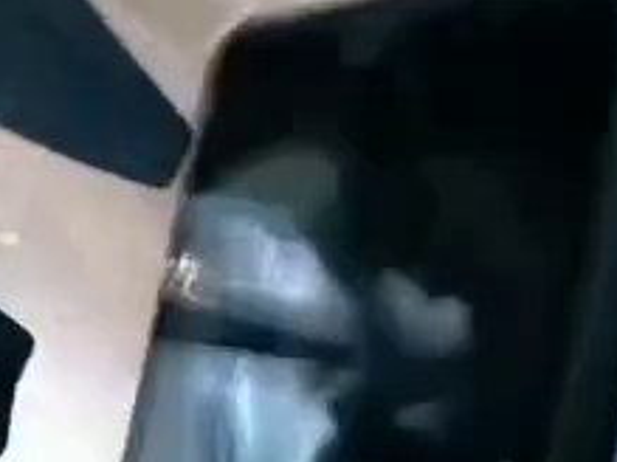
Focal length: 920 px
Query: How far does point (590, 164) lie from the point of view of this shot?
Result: That's 7.5 cm.
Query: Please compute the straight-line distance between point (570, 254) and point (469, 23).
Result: approx 2.2 cm
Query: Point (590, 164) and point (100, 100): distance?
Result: Straight line: 5.7 cm.
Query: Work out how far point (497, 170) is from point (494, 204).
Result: Around 0.3 cm, point to point.
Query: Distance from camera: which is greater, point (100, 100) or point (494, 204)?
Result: I think point (100, 100).
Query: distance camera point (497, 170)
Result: 8.0 cm or so.
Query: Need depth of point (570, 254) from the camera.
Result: Estimated at 7.5 cm.
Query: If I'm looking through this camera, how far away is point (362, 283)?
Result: It's 8.6 cm away.
